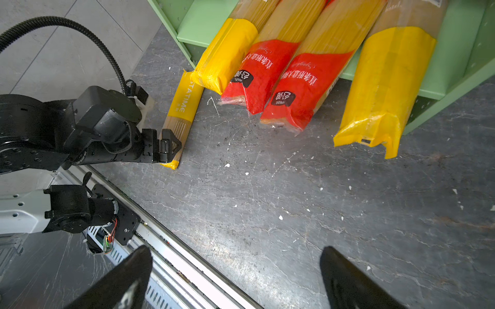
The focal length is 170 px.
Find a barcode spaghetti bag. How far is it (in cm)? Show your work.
Pixel: (334, 39)
Endpoints: (300, 46), (341, 72)
Span in pixels = √((341 - 300)² + (72 - 46)²) = 49 px
Physical span ≈ 7.0 cm
Depth = focal length · physical span / span in pixels = 170 · 7.0 / 49 = 24.3 cm
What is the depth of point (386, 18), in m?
0.238
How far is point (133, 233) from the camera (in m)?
0.435
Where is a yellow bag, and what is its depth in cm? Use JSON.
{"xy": [397, 48], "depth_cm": 21.5}
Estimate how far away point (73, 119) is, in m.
0.218
